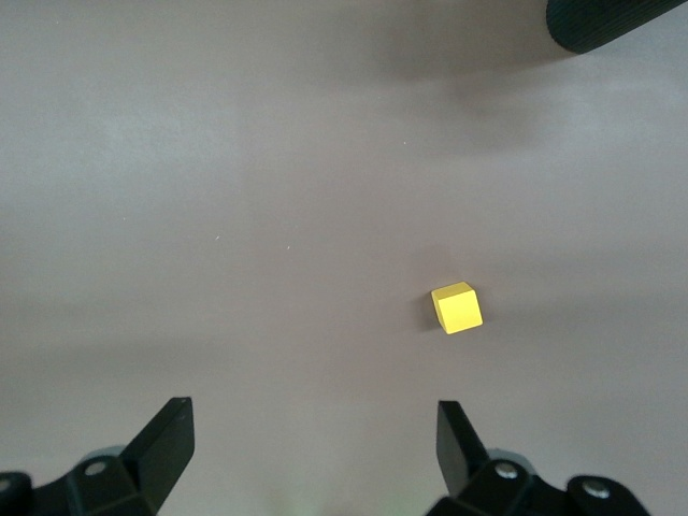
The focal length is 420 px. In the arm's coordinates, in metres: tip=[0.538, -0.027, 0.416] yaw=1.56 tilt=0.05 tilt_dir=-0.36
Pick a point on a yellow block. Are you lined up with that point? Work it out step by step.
Yellow block: at (456, 310)
Where the gripper would land: (341, 252)
Offset right in the picture ≈ 0.151 m
Offset up in the picture ≈ -0.071 m
Picture right, in the arm's axes = (cos(yaw), sin(yaw)) = (cos(1.56), sin(1.56)) = (0.011, 1.000)
Picture up, in the arm's axes = (-sin(yaw), cos(yaw)) = (-1.000, 0.011)
Move = offset right × picture right + offset up × picture up = 0.151 × (0.011, 1.000) + (-0.071) × (-1.000, 0.011) = (0.073, 0.150) m
Goal = tip + move = (0.538, -0.027) + (0.073, 0.150) = (0.611, 0.123) m
Length of the move = √(0.073² + 0.150²) = 0.167 m
Lined up (within 0.02 m)? 0.167 ≥ 0.02, so no
